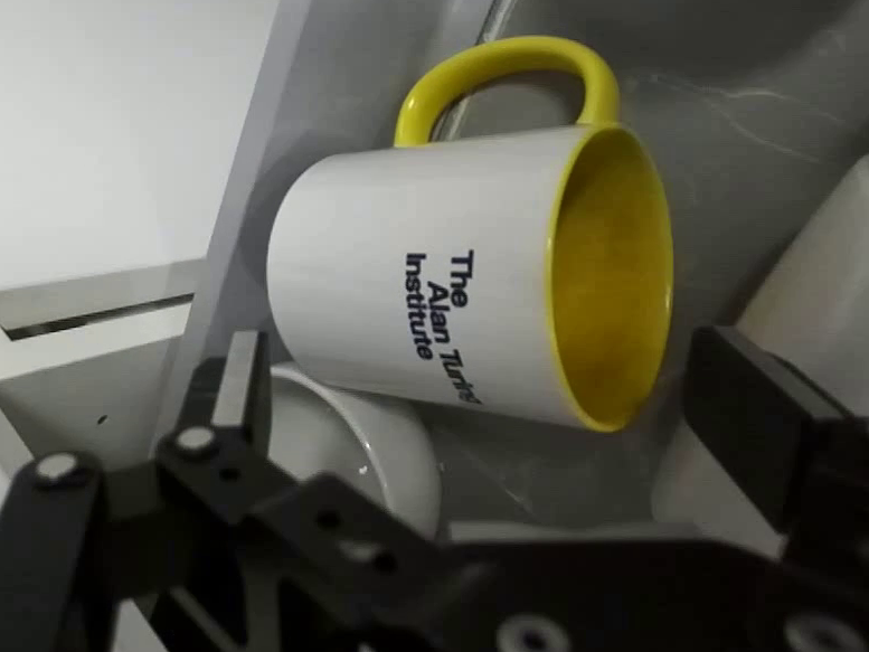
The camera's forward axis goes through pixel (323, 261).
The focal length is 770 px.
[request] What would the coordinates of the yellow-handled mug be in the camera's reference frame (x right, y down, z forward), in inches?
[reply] (1.4, -0.1, 7.4)
